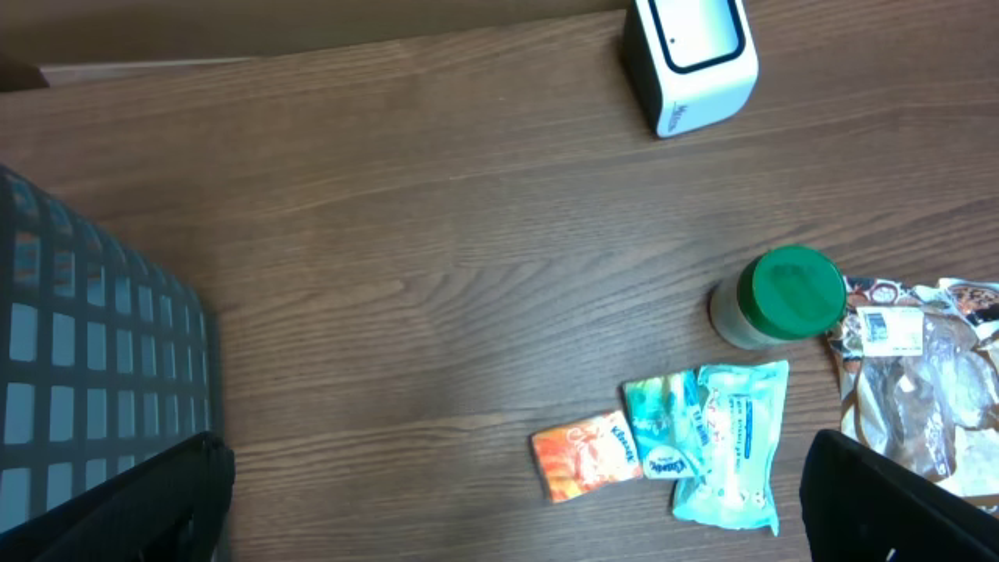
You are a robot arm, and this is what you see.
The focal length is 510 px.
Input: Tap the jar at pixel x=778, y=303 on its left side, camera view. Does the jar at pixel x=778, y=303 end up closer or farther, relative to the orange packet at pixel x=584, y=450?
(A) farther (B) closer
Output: (A)
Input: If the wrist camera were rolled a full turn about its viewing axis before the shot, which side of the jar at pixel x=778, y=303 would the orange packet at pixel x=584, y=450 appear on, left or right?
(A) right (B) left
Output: (B)
